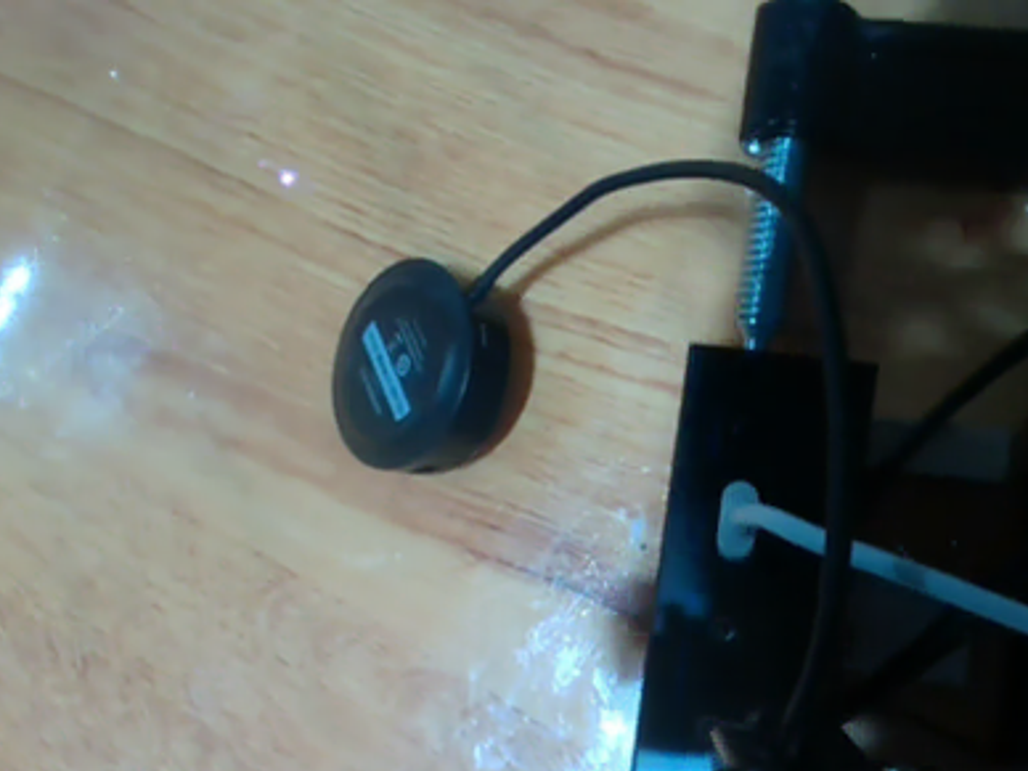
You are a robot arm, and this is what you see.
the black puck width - 5.2 cm
